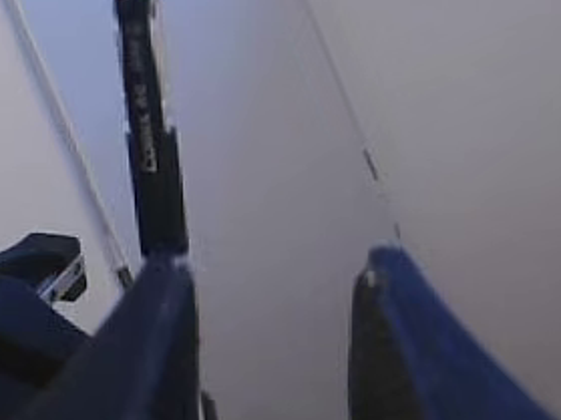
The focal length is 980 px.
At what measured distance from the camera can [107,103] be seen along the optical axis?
4.790ft

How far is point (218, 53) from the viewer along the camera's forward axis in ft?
5.001

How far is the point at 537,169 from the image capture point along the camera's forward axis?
1.589 metres

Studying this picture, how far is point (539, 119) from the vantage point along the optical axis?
157.0 cm

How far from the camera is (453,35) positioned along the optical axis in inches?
61.36

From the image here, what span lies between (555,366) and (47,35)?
96.4 cm

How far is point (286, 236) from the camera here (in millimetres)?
1573

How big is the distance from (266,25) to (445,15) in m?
0.287

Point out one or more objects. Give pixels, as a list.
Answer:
- pen (145, 113)

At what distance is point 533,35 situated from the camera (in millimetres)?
1542

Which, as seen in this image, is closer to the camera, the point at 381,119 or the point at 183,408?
the point at 183,408

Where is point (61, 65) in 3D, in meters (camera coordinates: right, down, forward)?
(-0.322, -0.211, 1.433)

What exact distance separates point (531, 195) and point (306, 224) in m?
0.365

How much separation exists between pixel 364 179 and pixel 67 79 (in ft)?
1.670

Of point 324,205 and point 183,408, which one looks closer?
point 183,408

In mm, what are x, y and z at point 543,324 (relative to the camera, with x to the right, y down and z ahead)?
(426, 182, 1645)

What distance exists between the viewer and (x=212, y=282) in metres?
1.528
